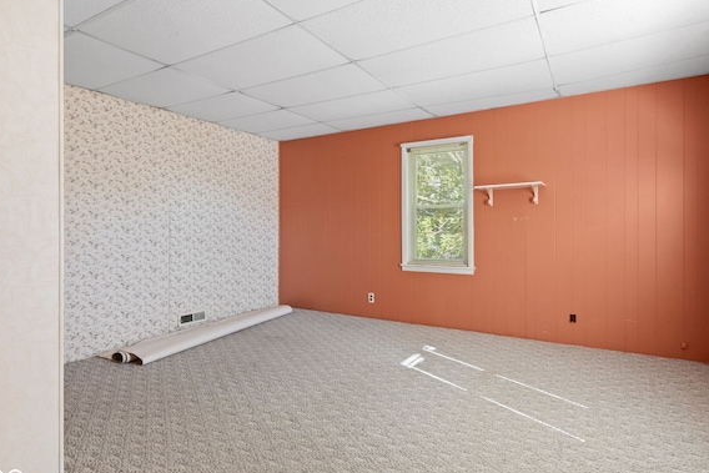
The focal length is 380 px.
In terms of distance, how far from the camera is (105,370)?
3282mm

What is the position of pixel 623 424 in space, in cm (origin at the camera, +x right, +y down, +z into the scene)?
(160, 112, 221)

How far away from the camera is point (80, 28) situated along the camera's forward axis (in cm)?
248

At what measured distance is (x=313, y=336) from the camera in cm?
421

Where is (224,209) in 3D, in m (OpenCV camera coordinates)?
(-1.64, -0.35, 4.92)

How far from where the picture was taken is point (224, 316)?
4.93 meters

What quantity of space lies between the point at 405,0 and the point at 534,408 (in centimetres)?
262

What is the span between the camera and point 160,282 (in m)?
4.21

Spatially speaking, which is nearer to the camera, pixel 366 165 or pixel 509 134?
pixel 509 134

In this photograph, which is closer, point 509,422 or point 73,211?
point 509,422

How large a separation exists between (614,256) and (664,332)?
0.77 meters

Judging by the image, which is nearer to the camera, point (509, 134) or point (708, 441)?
point (708, 441)

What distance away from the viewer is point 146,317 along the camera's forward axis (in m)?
4.08

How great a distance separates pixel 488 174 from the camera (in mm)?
4121

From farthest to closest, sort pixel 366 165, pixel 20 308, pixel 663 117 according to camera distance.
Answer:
pixel 366 165 > pixel 663 117 > pixel 20 308

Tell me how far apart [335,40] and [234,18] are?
649 mm

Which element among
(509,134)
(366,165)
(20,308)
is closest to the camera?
(20,308)

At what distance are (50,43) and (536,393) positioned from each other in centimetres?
342

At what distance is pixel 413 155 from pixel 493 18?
7.75 feet

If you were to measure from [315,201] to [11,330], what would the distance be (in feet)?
12.9

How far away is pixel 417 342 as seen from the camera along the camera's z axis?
12.8 ft

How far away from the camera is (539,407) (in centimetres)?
246

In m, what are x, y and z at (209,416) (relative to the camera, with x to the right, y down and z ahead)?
(-0.91, 1.13, 2.45)
